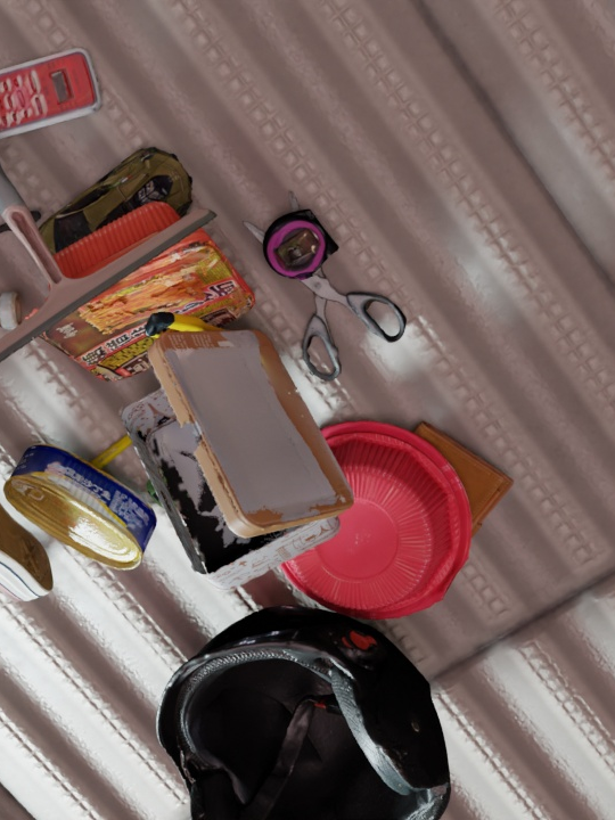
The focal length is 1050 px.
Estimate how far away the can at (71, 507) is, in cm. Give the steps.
Edge pixels: (15, 466), (146, 546)
True size across the line of sight: about 14.5 cm
Size in pixels = sqrt((146 - 15)^2 + (546 - 466)^2) = 153 px
Distance from the camera = focal length * true size / size in pixels = 1050 * 14.5 / 153 = 99.5 cm
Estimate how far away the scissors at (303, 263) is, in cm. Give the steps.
Edge pixels: (290, 192), (389, 342)
True size across the line of sight: about 16.1 cm
Size in pixels = sqrt((389 - 290)^2 + (342 - 192)^2) = 180 px
Distance from the camera = focal length * true size / size in pixels = 1050 * 16.1 / 180 = 93.9 cm
